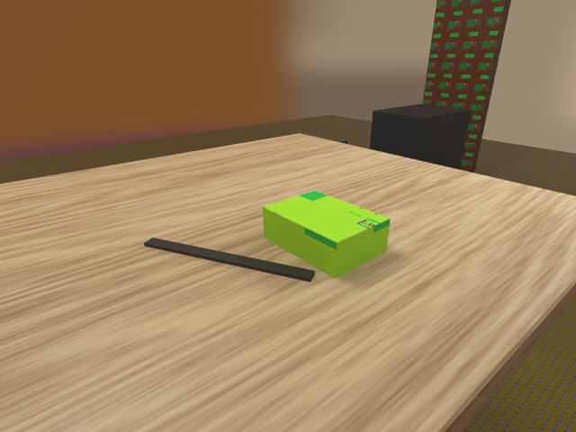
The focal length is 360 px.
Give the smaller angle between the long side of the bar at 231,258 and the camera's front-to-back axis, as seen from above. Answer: Approx. 68°
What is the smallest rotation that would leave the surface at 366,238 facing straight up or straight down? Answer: Approx. 90°
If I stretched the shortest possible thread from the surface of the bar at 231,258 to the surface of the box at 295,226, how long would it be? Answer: Approx. 0.9 centimeters
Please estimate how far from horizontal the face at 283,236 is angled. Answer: Approx. 90°
